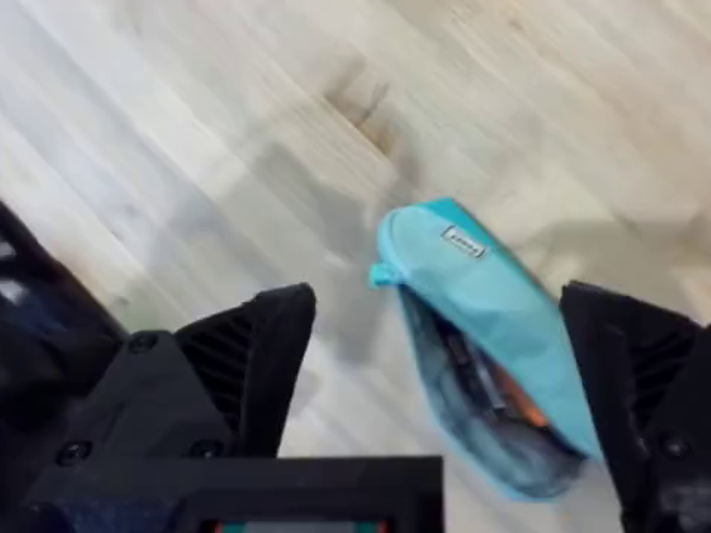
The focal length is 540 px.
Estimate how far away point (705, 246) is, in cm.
40.1
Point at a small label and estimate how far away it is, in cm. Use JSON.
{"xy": [452, 236], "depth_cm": 39.6}
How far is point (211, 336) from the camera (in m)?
0.168
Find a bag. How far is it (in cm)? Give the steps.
Location: (525, 390)
Edges: (420, 204), (559, 493)
Apparent span = sqrt((559 - 420)^2 + (493 - 204)^2) = 321 px
Actual span: about 22.6 cm
Distance = focal length * actual span / apparent span = 540 * 22.6 / 321 = 38.0 cm
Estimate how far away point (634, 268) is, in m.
0.413
